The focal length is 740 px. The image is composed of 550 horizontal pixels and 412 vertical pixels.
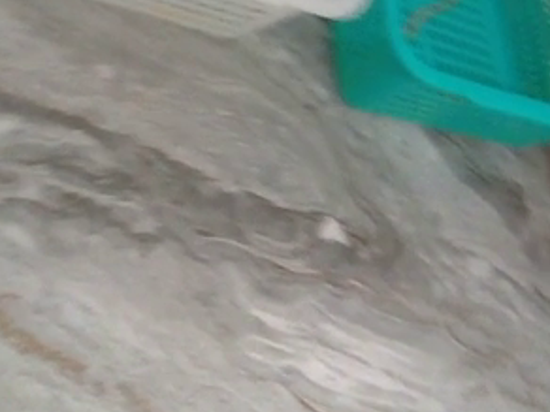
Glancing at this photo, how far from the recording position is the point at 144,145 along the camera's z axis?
17.50 inches

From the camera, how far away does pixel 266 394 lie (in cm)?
43.3

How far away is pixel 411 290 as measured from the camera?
514mm

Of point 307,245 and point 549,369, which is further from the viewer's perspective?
point 549,369

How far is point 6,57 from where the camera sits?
16.42 inches

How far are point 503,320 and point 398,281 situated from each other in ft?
0.325

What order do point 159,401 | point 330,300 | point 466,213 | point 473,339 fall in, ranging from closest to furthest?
point 159,401
point 330,300
point 473,339
point 466,213

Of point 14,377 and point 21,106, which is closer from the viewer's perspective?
point 14,377

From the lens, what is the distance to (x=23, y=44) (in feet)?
1.395

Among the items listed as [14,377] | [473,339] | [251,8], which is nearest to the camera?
[14,377]

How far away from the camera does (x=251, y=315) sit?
44.5 centimetres

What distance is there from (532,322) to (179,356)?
289 mm

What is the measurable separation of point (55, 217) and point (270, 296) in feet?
0.441

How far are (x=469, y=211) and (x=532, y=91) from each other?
0.142 meters

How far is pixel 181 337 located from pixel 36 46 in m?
0.187

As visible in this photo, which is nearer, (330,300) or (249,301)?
(249,301)

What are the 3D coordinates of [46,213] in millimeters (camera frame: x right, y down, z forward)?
(-121, 3, 402)

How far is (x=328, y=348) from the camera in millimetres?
465

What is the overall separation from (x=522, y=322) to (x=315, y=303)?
0.609ft

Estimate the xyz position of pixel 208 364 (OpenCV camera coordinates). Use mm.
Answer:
(-36, 86, 422)

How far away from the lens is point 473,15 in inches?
25.93

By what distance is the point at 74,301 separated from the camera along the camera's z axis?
395 millimetres

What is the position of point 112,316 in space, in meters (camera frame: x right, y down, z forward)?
(-0.085, 0.057, 0.402)
